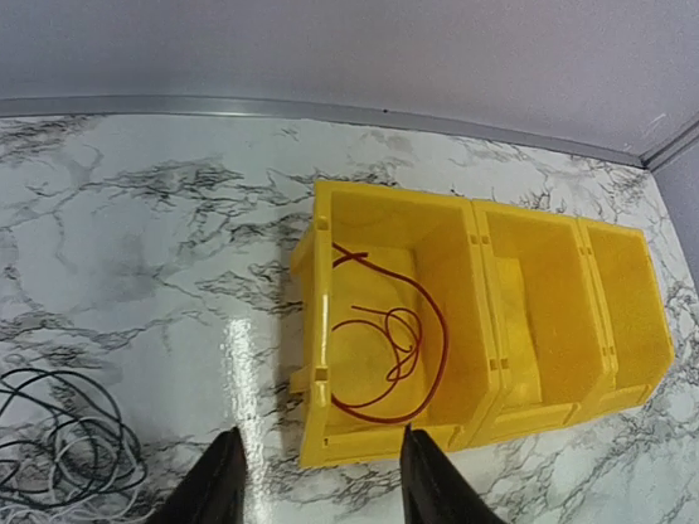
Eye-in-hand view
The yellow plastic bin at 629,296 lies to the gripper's right.
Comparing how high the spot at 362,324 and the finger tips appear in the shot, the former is higher.
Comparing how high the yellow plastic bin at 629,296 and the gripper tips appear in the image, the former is higher.
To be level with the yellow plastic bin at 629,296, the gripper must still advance 24.0cm.
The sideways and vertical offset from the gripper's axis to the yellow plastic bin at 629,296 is 32.5cm to the right and 12.7cm down.
